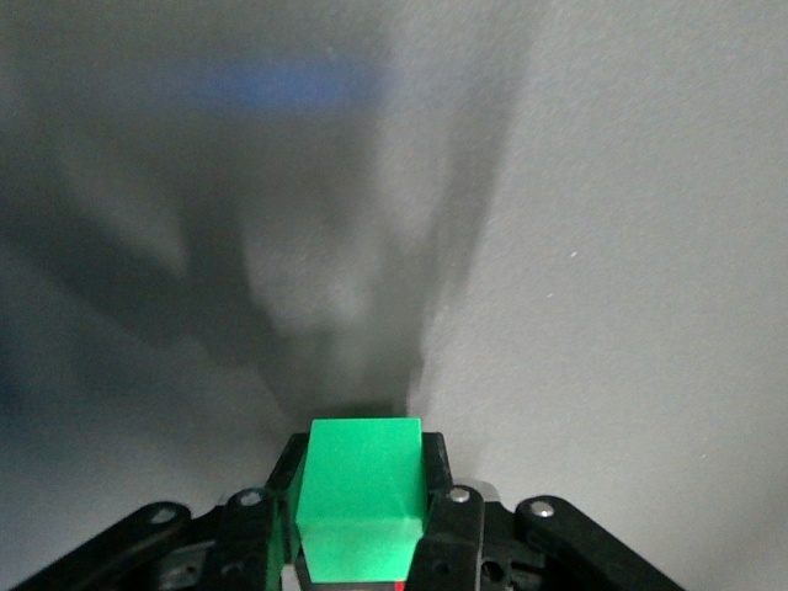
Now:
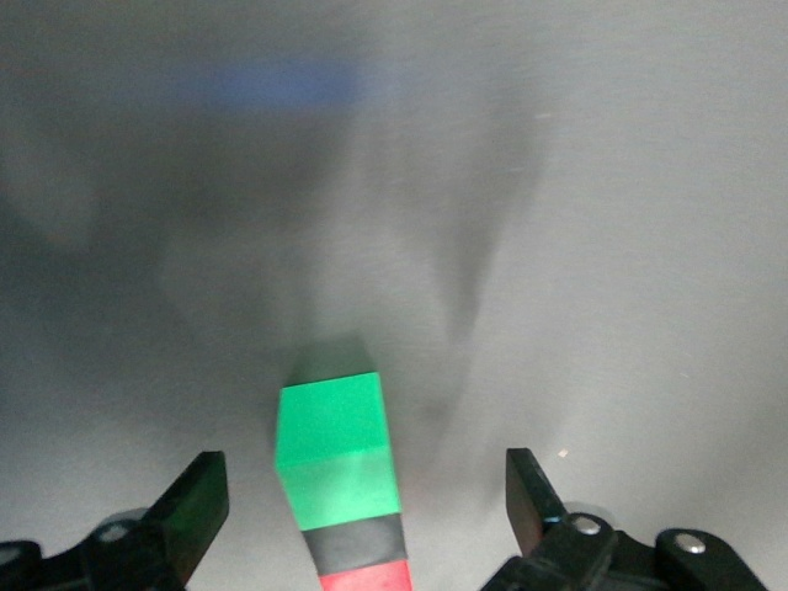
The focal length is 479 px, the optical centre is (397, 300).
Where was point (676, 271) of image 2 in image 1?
[688, 370]
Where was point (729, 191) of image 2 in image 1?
[734, 305]
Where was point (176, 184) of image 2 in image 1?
[253, 316]
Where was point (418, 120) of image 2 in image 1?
[458, 262]
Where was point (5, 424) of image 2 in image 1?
[92, 502]
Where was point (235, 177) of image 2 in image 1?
[302, 310]
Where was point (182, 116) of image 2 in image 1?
[262, 266]
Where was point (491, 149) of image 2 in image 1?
[521, 281]
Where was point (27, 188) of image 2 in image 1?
[132, 323]
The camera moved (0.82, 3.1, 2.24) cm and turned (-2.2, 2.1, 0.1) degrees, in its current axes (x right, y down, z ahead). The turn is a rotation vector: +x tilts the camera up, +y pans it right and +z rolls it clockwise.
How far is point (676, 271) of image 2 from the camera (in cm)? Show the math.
Same point in image 1: (688, 370)
Lens distortion: small
Corrected for the turn = (688, 370) rotated by (2.2, -2.1, -0.1) degrees = (663, 350)
Parallax in y = 350 − 271 = 79 px
Pixels from centre = 350 − 300 = 50 px
Depth = (focal length × move down − pixels from centre × move ahead) ÷ parallax = (479 × 3.1 − 50 × 2.24) ÷ 79 = (1484.9 − 112) ÷ 79 = 1372.9 ÷ 79 = 17.4 cm
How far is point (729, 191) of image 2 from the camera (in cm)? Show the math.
Same point in image 1: (734, 305)
Lens distortion: small
Corrected for the turn = (734, 305) rotated by (2.2, -2.1, -0.1) degrees = (709, 286)
Parallax in y = 286 − 191 = 95 px
Pixels from centre = 286 − 300 = -14 px
Depth = (focal length × move down − pixels from centre × move ahead) ÷ parallax = (479 × 3.1 − (-14) × 2.24) ÷ 95 = (1484.9 − (-31.36)) ÷ 95 = 1516.26 ÷ 95 = 16.0 cm
